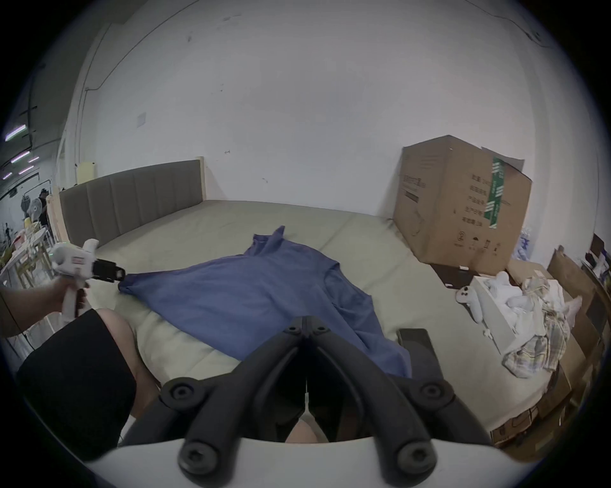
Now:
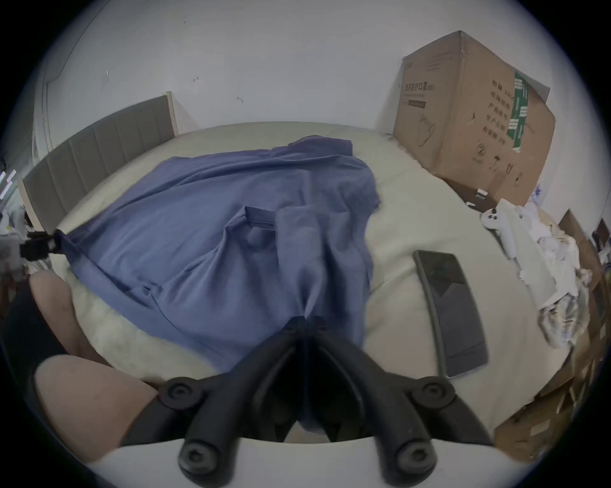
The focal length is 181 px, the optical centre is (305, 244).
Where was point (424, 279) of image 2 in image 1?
[402, 346]
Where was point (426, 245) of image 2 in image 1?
[406, 324]
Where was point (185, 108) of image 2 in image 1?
[214, 176]
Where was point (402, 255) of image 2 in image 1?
[389, 332]
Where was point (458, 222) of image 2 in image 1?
[434, 304]
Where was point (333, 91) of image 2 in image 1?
[344, 181]
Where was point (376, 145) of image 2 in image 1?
[378, 237]
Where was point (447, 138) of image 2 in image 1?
[433, 233]
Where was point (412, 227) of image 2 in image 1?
[399, 313]
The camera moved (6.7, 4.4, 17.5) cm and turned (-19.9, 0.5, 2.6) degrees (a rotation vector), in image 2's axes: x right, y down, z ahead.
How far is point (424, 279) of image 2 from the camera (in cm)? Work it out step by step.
Same point in image 1: (402, 346)
Lens distortion: too large to triangulate
Estimated depth ≈ 17.0 cm
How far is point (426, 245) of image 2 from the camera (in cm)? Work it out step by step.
Same point in image 1: (406, 324)
Lens distortion: too large to triangulate
Estimated depth ≈ 21.2 cm
